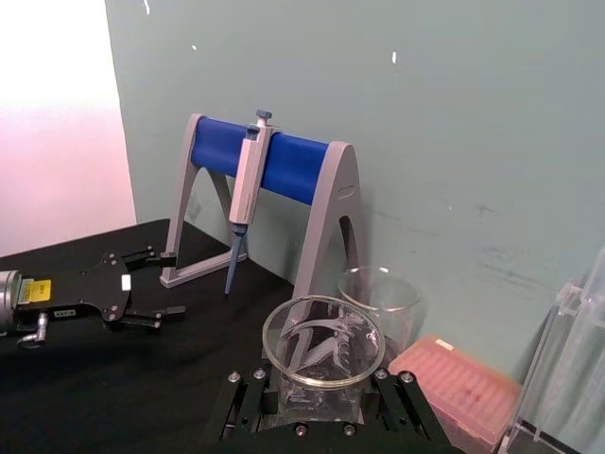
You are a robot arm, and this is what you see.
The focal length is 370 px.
### What's the straight distance from pixel x=63, y=388 over to pixel x=239, y=360? I need it in mm.
196

### whats closer to the camera pixel x=73, y=127 or pixel x=239, y=360
pixel x=239, y=360

### What distance separates pixel x=588, y=406 from the camera? I need it in mm.
354

